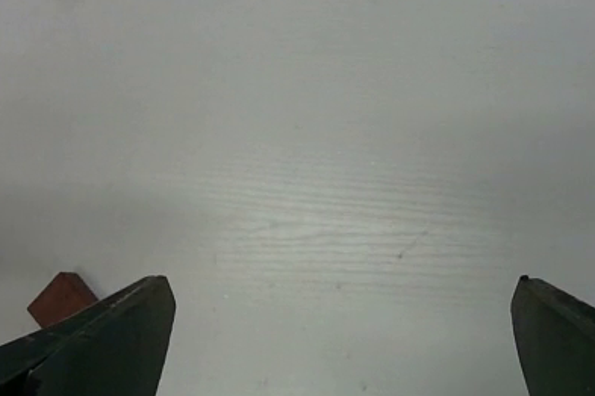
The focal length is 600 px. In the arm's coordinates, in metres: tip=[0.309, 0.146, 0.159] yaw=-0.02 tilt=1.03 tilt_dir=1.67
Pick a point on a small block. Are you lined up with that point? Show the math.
Small block: pixel (65, 297)
Where the gripper would land, going straight down: (407, 299)
Offset right in the image ≈ -0.186 m
Offset up in the image ≈ 0.002 m
Image right, in the arm's axes = (cos(yaw), sin(yaw)) = (cos(-0.02), sin(-0.02)) = (1.000, -0.020)
Image up, in the arm's axes = (-sin(yaw), cos(yaw)) = (0.020, 1.000)
Move = offset right × image right + offset up × image up = -0.186 × (1.000, -0.020) + 0.002 × (0.020, 1.000) = (-0.186, 0.006) m
Goal = tip + move = (0.309, 0.146) + (-0.186, 0.006) = (0.123, 0.152) m
Length of the move = √((-0.186)² + 0.006²) = 0.186 m
Lined up (within 0.02 m)? 0.186 ≥ 0.02, so no
